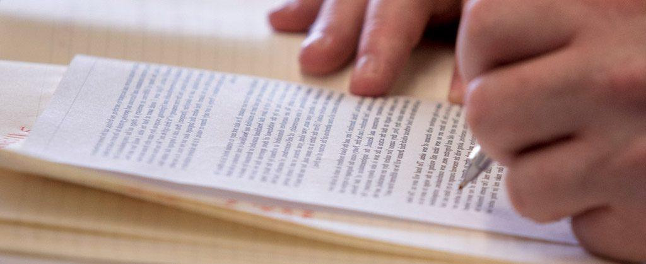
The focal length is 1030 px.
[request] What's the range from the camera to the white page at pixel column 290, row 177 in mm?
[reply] 387 mm
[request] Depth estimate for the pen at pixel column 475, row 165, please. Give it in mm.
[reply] 364 mm
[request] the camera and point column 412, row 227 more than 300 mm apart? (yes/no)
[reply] yes
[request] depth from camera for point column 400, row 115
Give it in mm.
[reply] 435 mm
